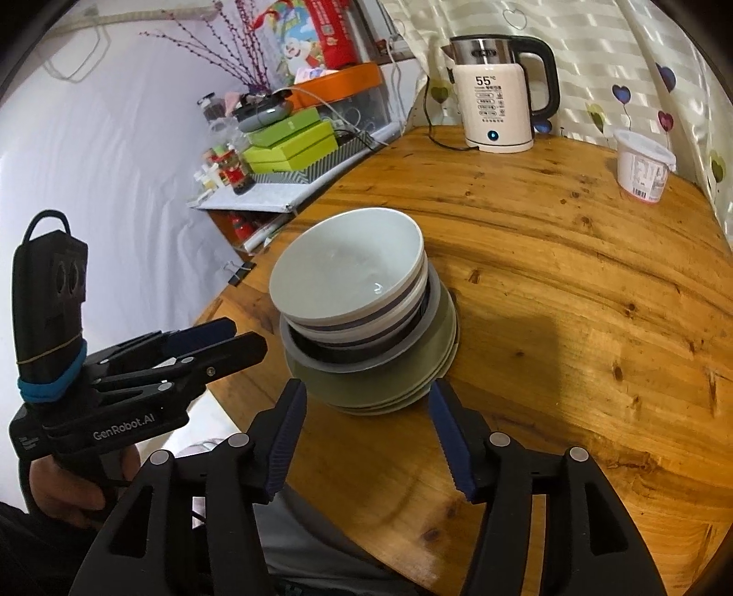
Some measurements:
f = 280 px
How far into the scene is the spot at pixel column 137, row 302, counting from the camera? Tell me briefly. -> Roughly 87.5 cm.
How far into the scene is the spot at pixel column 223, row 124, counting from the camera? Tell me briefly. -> Roughly 68.4 cm.
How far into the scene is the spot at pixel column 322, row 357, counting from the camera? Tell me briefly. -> Roughly 18.8 cm.
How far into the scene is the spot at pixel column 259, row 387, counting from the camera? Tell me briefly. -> Roughly 26.9 cm.
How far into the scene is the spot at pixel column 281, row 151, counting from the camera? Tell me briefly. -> Roughly 53.2 cm.
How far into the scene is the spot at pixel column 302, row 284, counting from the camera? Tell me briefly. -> Roughly 19.3 cm.
